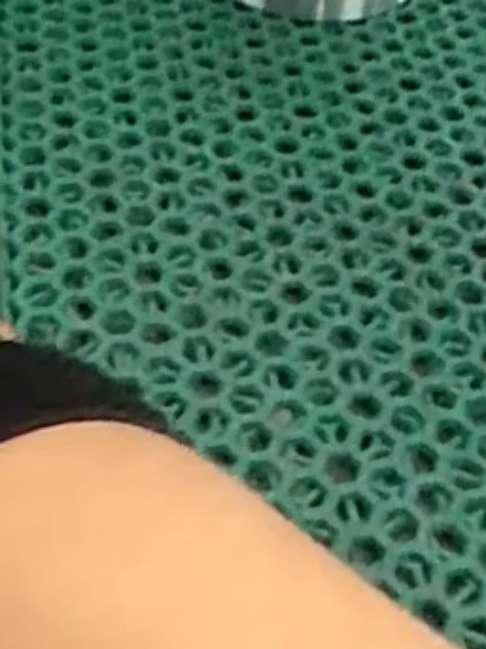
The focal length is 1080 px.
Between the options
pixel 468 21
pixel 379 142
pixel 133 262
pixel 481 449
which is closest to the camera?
pixel 481 449

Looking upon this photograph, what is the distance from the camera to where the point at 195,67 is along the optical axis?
38.6 centimetres

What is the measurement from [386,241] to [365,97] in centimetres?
7.4

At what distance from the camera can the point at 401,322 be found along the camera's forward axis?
31.4cm

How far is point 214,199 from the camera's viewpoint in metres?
0.343

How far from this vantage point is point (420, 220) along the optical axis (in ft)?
1.121

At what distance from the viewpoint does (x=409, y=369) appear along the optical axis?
11.95 inches

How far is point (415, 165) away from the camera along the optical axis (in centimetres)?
36.0

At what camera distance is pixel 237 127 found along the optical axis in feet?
1.199

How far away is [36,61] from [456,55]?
0.156 meters

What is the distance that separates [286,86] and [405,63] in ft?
0.159

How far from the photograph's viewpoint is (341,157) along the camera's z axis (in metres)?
0.360

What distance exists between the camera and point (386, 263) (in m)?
0.328

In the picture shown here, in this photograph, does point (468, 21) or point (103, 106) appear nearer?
point (103, 106)

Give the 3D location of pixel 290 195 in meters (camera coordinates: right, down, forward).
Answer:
(0.015, -0.042, 0.347)

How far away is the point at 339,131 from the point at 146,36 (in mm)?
85

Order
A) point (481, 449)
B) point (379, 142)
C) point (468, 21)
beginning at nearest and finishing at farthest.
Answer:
point (481, 449)
point (379, 142)
point (468, 21)

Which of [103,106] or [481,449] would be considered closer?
[481,449]

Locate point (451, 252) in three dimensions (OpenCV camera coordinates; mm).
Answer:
(65, -22, 334)

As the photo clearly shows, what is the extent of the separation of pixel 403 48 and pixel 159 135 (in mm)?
107

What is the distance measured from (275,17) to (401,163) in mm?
90

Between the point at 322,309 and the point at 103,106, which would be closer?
the point at 322,309

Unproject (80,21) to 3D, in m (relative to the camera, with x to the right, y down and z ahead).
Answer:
(-0.061, -0.113, 0.397)
